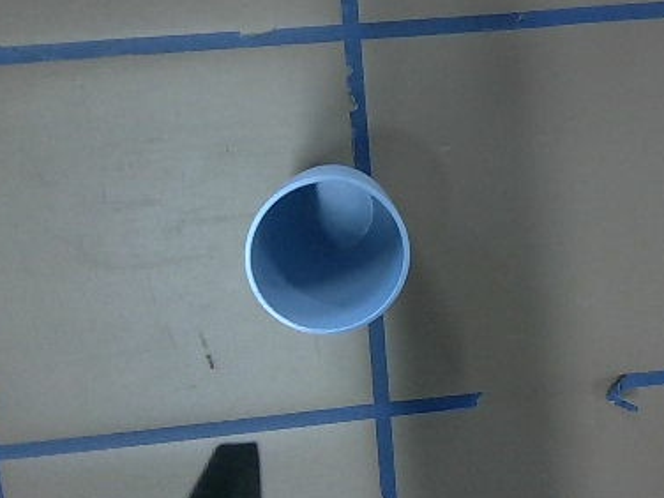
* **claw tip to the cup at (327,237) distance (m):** 0.348
